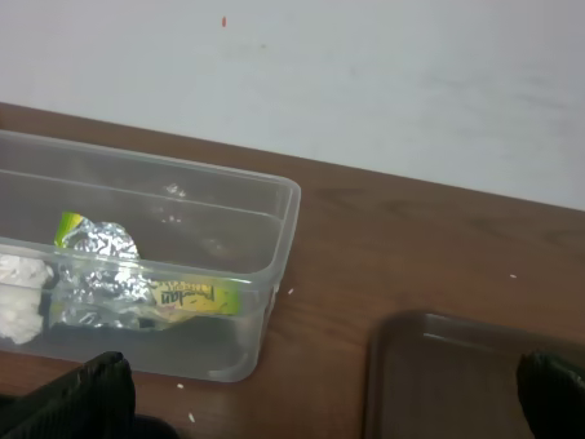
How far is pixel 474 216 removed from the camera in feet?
1.744

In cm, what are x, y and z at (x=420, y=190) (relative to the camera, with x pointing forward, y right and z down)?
(57.8, 18.0, -4.1)

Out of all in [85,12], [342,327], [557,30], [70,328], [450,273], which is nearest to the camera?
[70,328]

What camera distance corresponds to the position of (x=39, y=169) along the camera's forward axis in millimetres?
351

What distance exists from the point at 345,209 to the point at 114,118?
15.22 inches

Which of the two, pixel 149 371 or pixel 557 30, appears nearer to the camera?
pixel 149 371

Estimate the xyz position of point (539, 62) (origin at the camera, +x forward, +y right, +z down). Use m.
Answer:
(0.507, 0.312, -0.199)

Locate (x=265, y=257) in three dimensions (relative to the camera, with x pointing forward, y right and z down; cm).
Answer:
(36.3, -2.2, 3.3)

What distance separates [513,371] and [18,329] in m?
0.353

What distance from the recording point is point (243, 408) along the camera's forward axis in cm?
26.8

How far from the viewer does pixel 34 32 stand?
0.607 m

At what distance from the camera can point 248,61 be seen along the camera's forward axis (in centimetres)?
57.3

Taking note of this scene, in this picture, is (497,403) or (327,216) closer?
(497,403)

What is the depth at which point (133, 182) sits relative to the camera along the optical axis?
34.7cm

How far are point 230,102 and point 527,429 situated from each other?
1.703 feet

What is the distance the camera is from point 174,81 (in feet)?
1.987

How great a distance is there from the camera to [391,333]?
1.088 feet

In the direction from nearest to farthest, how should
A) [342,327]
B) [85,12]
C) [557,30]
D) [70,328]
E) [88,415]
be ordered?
1. [88,415]
2. [70,328]
3. [342,327]
4. [557,30]
5. [85,12]

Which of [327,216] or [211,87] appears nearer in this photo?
[327,216]

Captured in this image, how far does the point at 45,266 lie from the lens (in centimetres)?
23.7

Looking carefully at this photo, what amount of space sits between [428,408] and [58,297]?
0.244 meters

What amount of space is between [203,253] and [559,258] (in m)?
0.401

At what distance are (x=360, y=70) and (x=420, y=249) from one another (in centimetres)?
25.7
